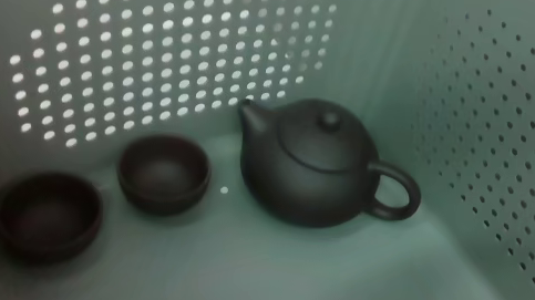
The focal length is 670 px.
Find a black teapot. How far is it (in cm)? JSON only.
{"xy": [311, 165], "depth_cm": 36.6}
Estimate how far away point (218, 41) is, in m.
0.357
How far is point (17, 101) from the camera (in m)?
0.311
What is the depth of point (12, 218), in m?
0.329
